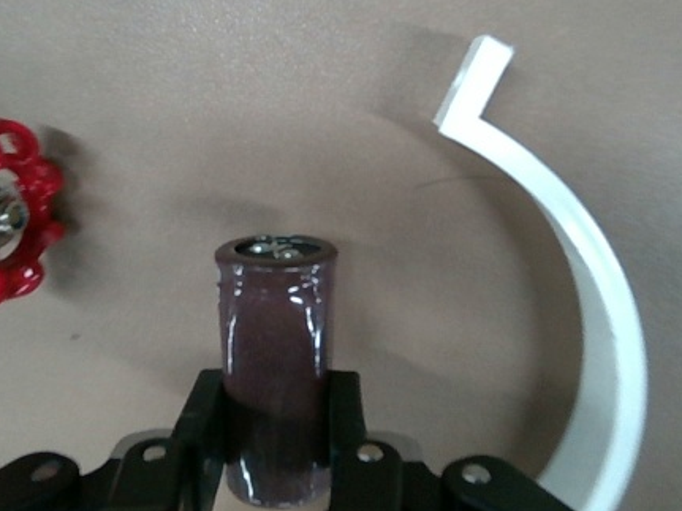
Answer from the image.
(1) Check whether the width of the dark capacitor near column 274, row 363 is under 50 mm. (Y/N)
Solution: Y
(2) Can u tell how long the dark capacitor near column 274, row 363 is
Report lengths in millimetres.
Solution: 65
